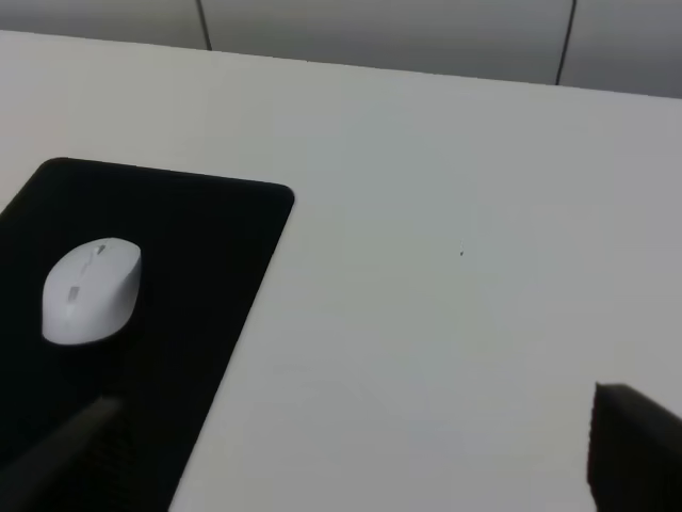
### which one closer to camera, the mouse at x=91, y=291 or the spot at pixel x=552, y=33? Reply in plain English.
The nearer to the camera, of the mouse at x=91, y=291 and the spot at pixel x=552, y=33, is the mouse at x=91, y=291.

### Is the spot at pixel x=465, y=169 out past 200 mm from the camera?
yes

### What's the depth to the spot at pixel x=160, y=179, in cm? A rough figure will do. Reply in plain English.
In this image, the depth of the spot at pixel x=160, y=179 is roughly 57 cm.

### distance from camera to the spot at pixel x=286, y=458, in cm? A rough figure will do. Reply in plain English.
From the lens, the spot at pixel x=286, y=458 is about 39 cm away.

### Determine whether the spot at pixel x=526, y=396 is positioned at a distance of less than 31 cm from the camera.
no

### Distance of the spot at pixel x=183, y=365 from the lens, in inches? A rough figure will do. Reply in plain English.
The spot at pixel x=183, y=365 has a depth from the camera of 17 in.

